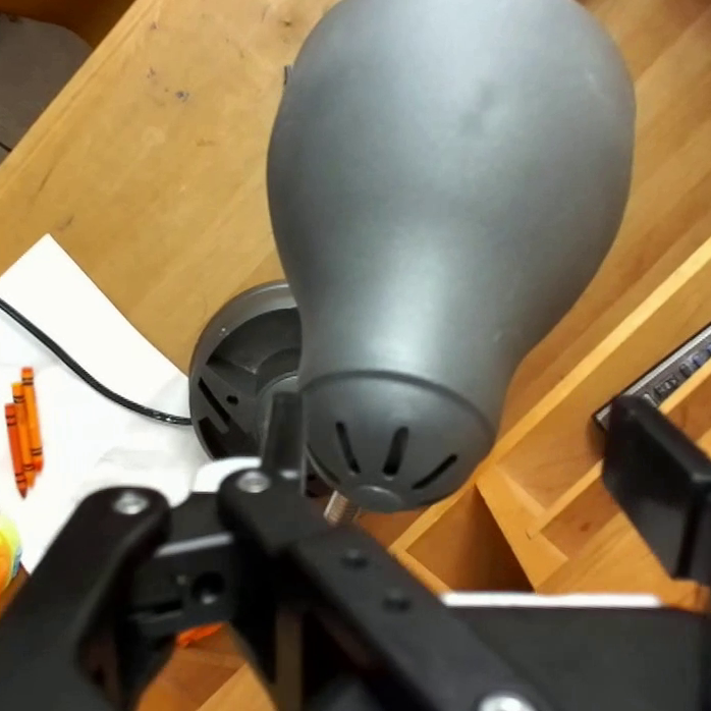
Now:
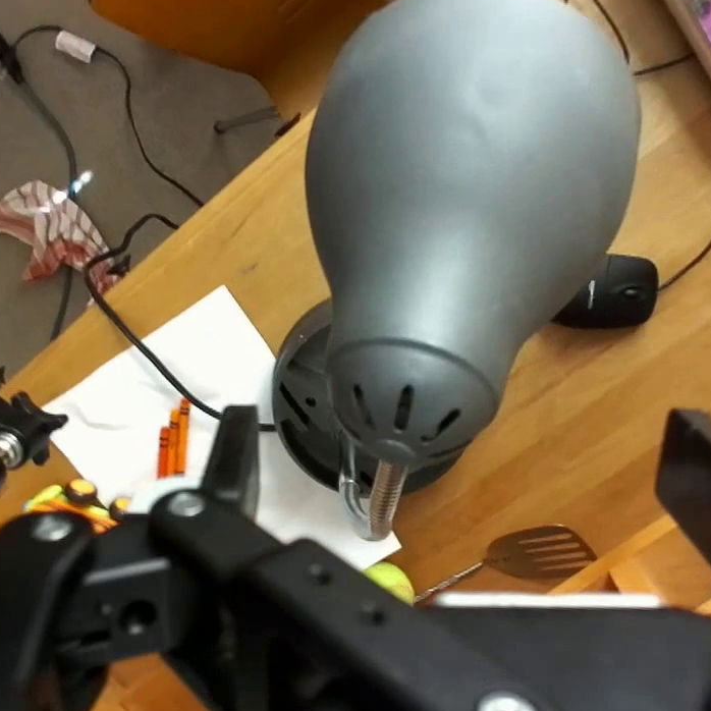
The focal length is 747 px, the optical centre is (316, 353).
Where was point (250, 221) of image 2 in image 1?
[56, 171]
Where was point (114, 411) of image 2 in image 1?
out of view
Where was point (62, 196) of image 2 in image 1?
out of view
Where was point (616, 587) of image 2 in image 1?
[484, 503]
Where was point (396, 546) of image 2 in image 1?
hidden
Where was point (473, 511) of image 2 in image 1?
hidden
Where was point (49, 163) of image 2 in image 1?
out of view
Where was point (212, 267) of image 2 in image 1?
[23, 228]
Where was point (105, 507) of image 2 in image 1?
out of view
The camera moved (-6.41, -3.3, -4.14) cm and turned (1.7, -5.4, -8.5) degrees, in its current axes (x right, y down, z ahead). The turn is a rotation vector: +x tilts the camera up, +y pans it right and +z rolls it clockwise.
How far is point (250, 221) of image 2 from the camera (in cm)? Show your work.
In image 1: (56, 171)
Lens distortion: small
With the camera's turn undone = (56, 171) rotated by (-1.7, 5.4, 8.5) degrees = (161, 169)
Shift in x = 161 - 250 = -89 px
Pixels from centre = 161 - 316 = -155 px
Depth = (focal length * move right - pixels from centre * move ahead) / shift = (747 * (-6.41) - (-155) * (-4.14)) / (-89) = (-4788.27 - 641.7) / (-89) = -5429.97 / (-89) = 61.0 cm
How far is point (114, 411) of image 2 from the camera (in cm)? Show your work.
In image 1: out of view, so can't triangulate
Depth by eye: about 65.9 cm
